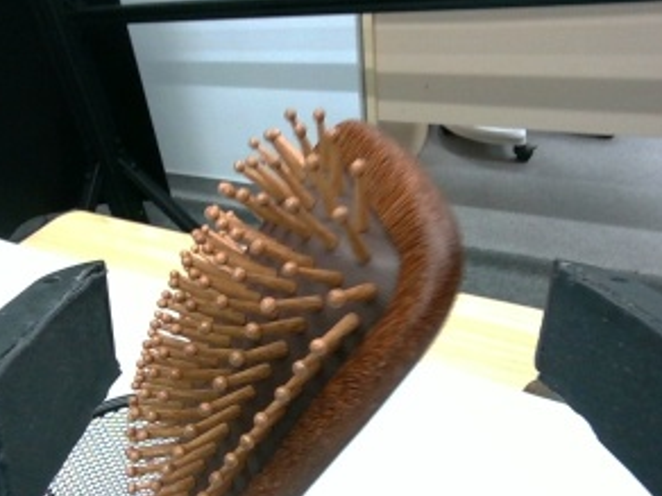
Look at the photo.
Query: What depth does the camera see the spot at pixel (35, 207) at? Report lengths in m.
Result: Roughly 1.37 m.
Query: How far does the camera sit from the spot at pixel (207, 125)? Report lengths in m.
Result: Roughly 1.57 m.
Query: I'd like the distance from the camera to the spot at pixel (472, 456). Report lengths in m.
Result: Roughly 0.27 m.
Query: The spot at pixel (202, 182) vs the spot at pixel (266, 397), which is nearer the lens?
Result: The spot at pixel (266, 397).
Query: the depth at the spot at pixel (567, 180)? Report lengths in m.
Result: Roughly 1.66 m.
